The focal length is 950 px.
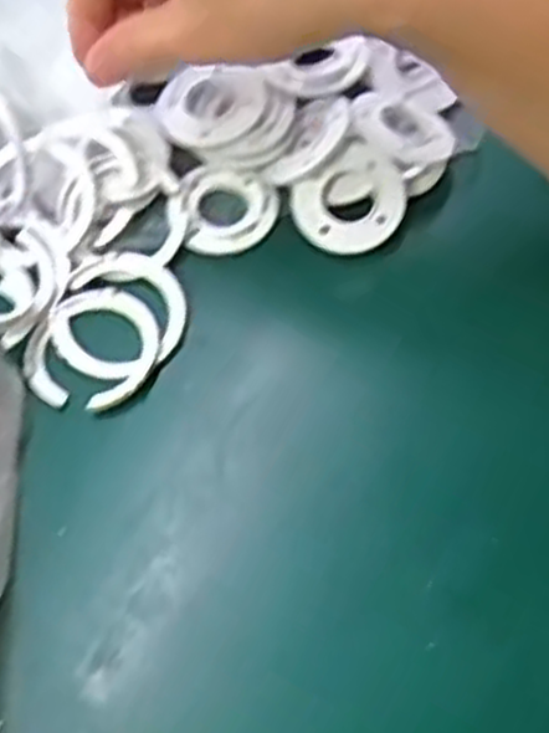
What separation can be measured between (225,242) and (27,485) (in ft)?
0.41

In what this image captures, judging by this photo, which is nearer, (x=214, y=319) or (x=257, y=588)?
(x=257, y=588)

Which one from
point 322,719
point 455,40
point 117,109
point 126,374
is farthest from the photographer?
point 117,109

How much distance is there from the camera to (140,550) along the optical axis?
334 mm

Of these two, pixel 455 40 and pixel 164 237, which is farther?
pixel 164 237

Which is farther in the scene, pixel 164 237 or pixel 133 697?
pixel 164 237

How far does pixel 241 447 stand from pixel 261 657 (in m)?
0.08

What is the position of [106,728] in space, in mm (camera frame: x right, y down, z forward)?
(-55, 120, 310)

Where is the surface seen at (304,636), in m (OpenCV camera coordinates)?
(0.011, 0.097, 0.335)

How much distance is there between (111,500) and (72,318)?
0.255 feet

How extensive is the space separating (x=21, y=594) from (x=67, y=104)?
20.8 cm

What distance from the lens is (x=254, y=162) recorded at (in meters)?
0.40

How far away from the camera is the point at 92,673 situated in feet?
1.04

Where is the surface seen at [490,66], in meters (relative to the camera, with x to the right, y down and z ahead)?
(0.069, -0.096, 0.305)

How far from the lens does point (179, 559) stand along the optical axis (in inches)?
13.15

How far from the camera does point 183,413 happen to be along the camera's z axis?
35.7 cm

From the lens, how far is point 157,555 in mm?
334

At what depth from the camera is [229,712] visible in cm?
31.9

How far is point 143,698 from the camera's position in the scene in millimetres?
316

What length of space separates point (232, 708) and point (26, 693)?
0.07m

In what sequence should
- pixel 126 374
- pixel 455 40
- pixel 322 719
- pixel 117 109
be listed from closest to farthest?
1. pixel 455 40
2. pixel 322 719
3. pixel 126 374
4. pixel 117 109

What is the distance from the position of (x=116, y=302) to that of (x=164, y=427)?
5.8cm

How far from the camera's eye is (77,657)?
12.55 inches
